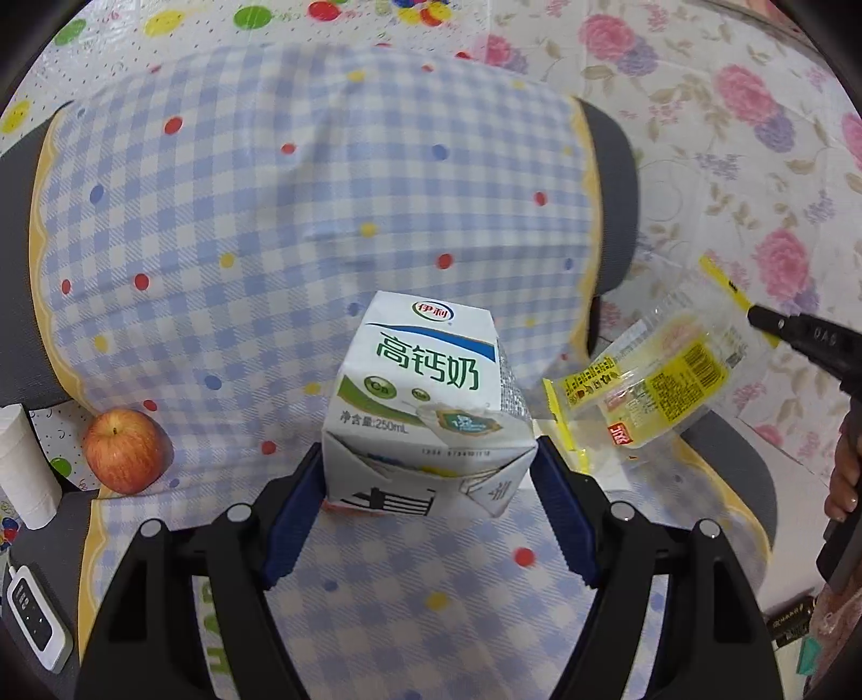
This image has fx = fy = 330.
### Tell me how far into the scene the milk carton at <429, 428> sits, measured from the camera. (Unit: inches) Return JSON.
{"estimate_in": 3.8}

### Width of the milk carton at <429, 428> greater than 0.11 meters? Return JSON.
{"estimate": false}

